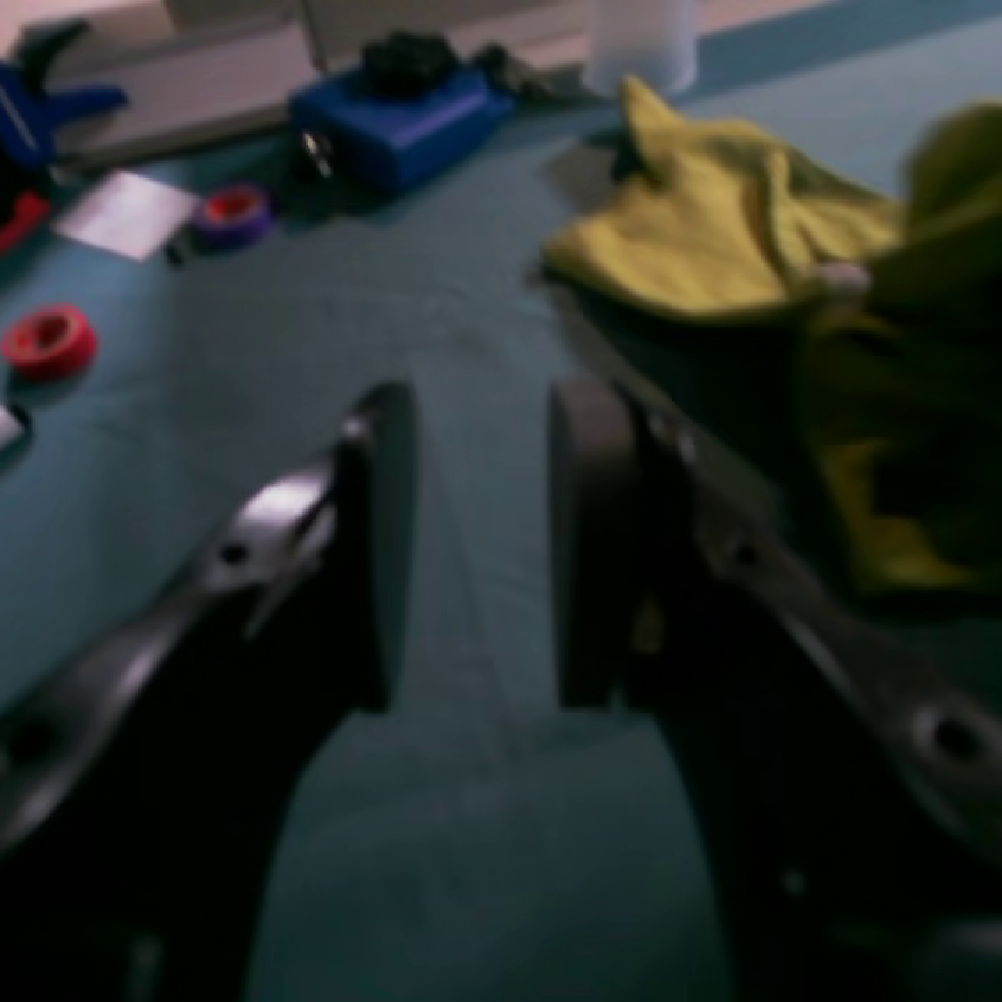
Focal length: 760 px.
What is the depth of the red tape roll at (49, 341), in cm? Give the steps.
True size ~ 4.7 cm
Opposite edges: (11, 367), (88, 321)
Size in the image = sqrt((88 - 11)**2 + (367 - 321)**2) = 90 px
Distance from the camera = focal length * true size / size in the image = 760 * 4.7 / 90 = 39.7 cm
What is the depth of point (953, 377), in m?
0.269
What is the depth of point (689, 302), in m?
0.361
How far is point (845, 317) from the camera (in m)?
0.280
